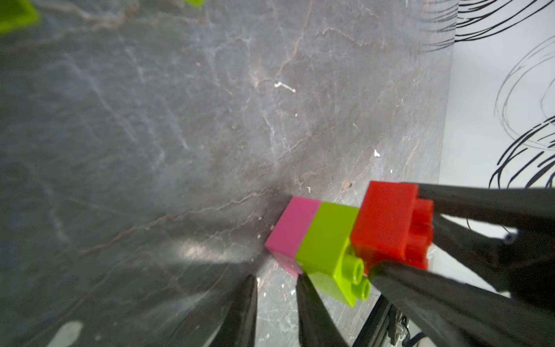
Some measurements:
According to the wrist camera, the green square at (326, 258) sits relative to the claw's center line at 2.2 cm up.
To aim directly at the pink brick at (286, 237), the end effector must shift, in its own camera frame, up.
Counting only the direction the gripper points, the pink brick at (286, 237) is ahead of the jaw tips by 1.2 cm.
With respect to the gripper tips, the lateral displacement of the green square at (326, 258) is 2.1 cm to the right.
